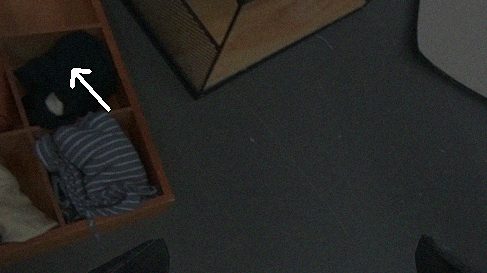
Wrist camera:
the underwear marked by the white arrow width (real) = 8.1 cm
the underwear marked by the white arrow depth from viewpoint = 35.0 cm
